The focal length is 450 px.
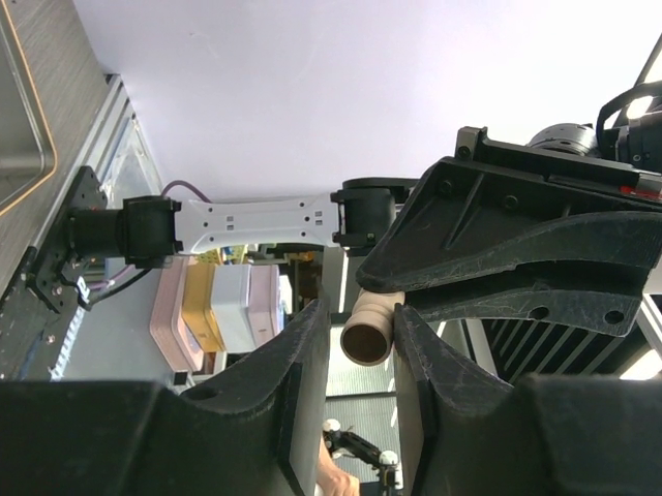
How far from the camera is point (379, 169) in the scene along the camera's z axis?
93.1 cm

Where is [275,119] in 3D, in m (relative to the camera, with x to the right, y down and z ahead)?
(-0.099, -0.236, 0.829)

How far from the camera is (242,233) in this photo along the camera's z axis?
0.56 m

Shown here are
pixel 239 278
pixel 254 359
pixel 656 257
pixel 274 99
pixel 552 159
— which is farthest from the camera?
pixel 239 278

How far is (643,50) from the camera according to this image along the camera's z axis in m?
0.76

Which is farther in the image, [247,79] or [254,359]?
[247,79]

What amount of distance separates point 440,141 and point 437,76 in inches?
5.52

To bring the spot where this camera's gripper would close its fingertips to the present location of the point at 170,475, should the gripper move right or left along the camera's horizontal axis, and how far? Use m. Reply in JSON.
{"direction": "left", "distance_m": 0.022}

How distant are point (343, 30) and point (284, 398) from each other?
740 millimetres

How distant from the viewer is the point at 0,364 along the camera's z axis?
45.2 cm

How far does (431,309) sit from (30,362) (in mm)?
486

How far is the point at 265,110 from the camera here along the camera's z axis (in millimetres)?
813

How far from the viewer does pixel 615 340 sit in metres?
2.50

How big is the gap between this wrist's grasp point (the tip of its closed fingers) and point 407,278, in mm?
22

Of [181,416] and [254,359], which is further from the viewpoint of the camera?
[254,359]

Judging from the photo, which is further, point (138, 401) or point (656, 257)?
point (656, 257)

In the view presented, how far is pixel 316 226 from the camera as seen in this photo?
54.1cm

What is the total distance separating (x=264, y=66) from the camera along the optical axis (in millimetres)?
749

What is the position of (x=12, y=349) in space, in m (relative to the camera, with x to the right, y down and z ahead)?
(-0.317, 0.102, 0.470)

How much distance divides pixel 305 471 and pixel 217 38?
744 millimetres

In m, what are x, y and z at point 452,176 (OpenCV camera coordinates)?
(0.055, -0.032, 0.198)

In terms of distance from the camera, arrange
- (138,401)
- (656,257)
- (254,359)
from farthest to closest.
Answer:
(656,257), (254,359), (138,401)

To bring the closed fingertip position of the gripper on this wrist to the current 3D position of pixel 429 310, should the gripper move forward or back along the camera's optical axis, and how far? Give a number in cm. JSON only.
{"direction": "forward", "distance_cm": 2.3}

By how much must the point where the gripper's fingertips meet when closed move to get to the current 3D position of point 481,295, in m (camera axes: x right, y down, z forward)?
(0.053, 0.001, 0.029)

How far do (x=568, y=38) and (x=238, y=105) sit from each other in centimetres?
58.7

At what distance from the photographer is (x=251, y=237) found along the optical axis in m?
0.56

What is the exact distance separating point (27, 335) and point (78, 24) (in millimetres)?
421
